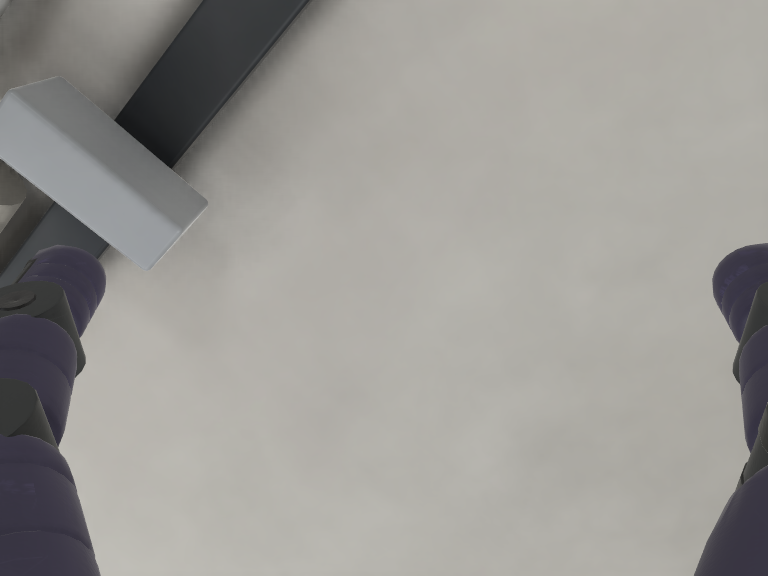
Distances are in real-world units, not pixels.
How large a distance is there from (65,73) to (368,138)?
115mm

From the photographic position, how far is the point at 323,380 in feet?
0.938

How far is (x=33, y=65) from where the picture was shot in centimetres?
23.0

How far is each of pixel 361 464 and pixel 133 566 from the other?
6.10 inches

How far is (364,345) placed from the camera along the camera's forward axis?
0.905ft

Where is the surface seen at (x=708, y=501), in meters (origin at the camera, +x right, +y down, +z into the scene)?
(0.159, 0.105, 0.305)

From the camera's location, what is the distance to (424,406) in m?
0.289

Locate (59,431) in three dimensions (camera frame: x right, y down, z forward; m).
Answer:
(-0.051, 0.023, 0.098)

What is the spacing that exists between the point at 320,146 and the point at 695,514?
0.838ft

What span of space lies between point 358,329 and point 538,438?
102 millimetres

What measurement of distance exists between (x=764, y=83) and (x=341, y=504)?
261 mm

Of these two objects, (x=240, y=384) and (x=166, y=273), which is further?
(x=240, y=384)

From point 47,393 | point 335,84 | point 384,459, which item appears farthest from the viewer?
point 384,459

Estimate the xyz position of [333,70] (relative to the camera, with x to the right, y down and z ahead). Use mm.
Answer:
(-18, -79, 224)

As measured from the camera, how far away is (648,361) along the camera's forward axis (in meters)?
0.271

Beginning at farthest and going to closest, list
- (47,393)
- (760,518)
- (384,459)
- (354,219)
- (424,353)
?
(384,459) > (424,353) > (354,219) > (47,393) > (760,518)

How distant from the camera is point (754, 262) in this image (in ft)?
0.402

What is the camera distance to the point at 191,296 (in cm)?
27.0

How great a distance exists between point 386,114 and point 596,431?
6.87 inches

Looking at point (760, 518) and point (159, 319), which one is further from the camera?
point (159, 319)

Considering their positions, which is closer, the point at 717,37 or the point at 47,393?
the point at 47,393

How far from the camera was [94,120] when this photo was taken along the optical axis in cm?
20.4

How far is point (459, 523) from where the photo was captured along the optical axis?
32.1 centimetres
